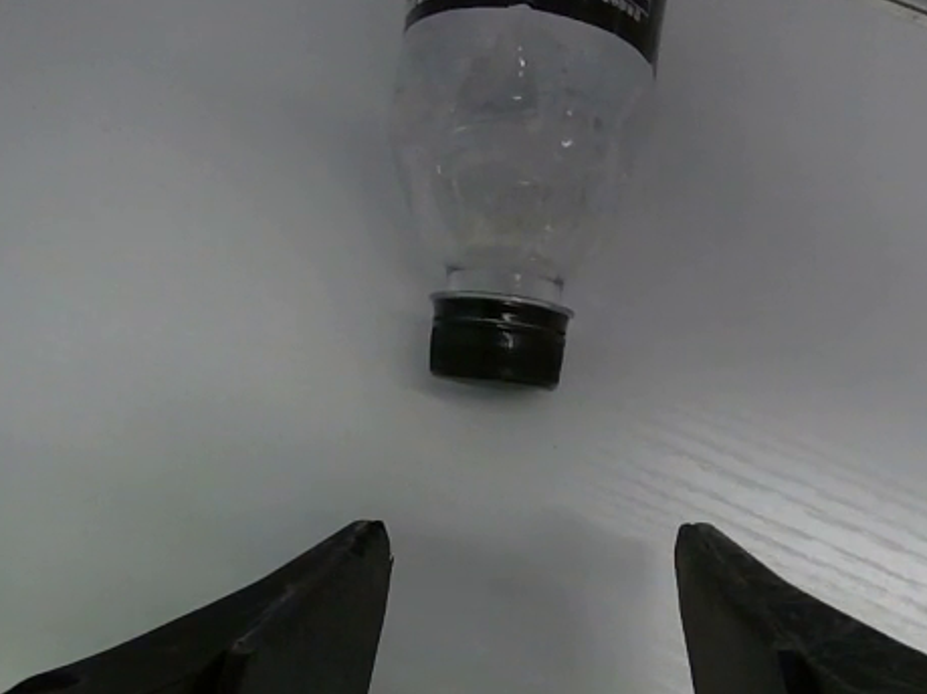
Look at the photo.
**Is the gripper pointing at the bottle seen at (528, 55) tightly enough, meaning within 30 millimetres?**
No

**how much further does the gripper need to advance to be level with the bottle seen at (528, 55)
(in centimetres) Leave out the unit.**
7.4

